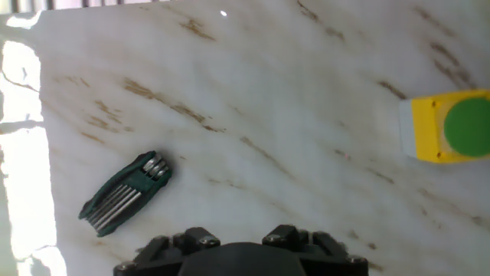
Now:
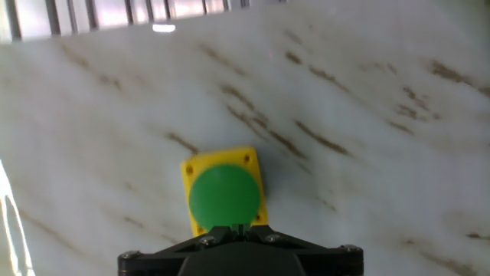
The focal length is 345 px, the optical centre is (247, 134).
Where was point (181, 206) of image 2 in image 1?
[387, 148]
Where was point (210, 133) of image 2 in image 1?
[418, 84]
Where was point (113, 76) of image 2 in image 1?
[337, 28]
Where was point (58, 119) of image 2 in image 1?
[287, 63]
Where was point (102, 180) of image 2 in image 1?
[319, 120]
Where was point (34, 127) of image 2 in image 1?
[265, 69]
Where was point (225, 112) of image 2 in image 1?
[432, 66]
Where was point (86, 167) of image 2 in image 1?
[307, 108]
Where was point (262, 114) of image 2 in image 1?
[465, 70]
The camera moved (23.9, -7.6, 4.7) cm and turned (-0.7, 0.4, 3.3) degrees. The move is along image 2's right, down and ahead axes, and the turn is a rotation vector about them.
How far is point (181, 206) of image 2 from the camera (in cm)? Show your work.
Same point in image 1: (387, 148)
Lens distortion: small
With the camera's turn undone = (387, 148) rotated by (0.7, -0.4, -3.3) degrees = (385, 136)
Disparity in x = 385 − 181 = 204 px
Pixels from centre = 385 − 247 = 138 px
Depth = (focal length × move right − pixels from centre × move ahead) / disparity = (345 × 23.9 − 138 × 4.7) / 204 = (8245.5 − 648.6) / 204 = 7596.9 / 204 = 37.2 cm
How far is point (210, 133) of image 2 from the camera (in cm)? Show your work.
Same point in image 1: (418, 84)
Lens distortion: small
With the camera's turn undone = (418, 84) rotated by (0.7, -0.4, -3.3) degrees = (412, 70)
Disparity in x = 412 − 210 = 202 px
Pixels from centre = 412 − 247 = 165 px
Depth = (focal length × move right − pixels from centre × move ahead) / disparity = (345 × 23.9 − 165 × 4.7) / 202 = (8245.5 − 775.5) / 202 = 7470 / 202 = 37.0 cm
